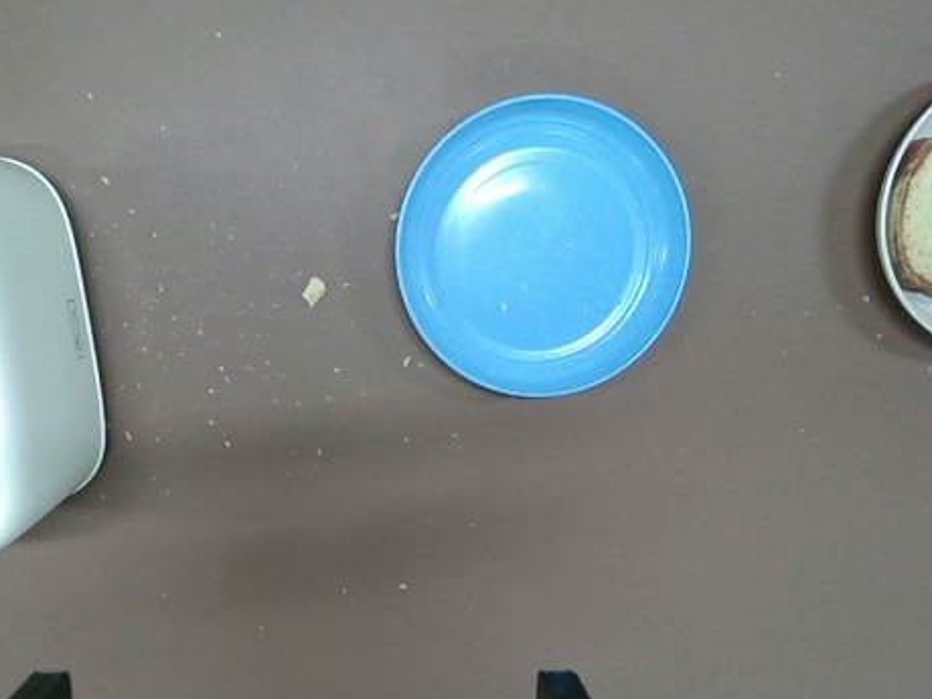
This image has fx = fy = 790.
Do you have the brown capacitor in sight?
No

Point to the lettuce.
No lettuce visible

